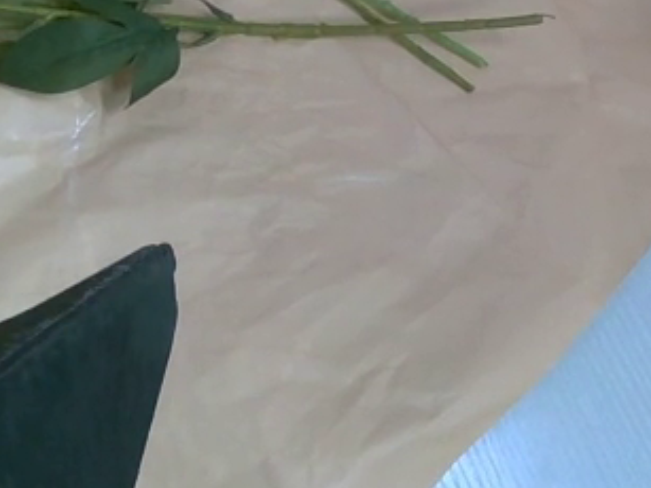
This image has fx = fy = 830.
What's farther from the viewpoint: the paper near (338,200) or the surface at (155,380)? the paper near (338,200)
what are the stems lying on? They're on a wrinkled sheet of brownish wrapping paper.
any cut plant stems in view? Yes, there are a few cut stems near the top.
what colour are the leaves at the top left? The leaves are dark green.
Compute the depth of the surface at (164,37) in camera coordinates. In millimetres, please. 373 millimeters
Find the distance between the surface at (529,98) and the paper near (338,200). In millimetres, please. 130 millimeters
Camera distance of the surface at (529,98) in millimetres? 442 millimeters
